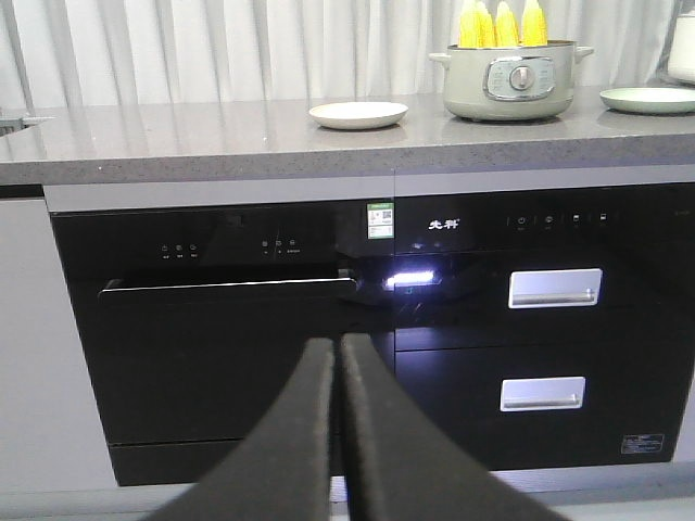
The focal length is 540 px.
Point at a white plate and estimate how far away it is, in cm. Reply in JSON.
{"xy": [341, 119], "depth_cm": 98.8}
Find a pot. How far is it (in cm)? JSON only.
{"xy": [505, 84], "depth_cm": 94.3}
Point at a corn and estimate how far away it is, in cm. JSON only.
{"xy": [534, 18], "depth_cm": 104.9}
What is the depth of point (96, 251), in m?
0.931
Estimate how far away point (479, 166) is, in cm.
89.2
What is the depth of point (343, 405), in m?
0.104
